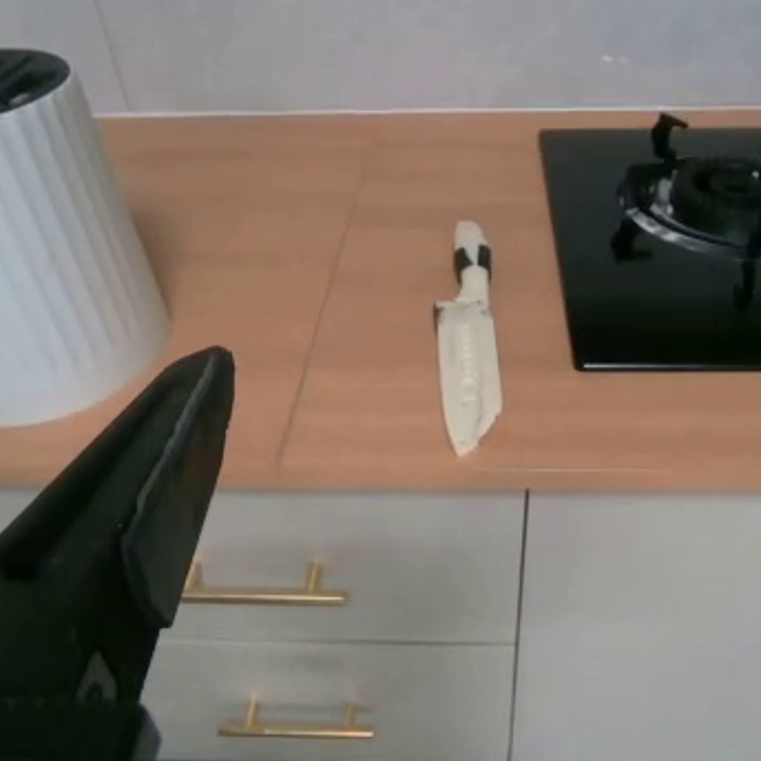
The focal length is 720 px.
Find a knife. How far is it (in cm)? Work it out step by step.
Pixel: (465, 370)
Edges: (437, 341), (497, 336)
Size in the image = √((497 - 437)² + (341 - 336)²) = 60 px
Physical size ≈ 4.2 cm
Distance = focal length × physical size / size in the image = 720 × 4.2 / 60 = 50.4 cm
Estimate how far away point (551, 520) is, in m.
0.504
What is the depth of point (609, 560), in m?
0.552
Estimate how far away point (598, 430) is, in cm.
45.5
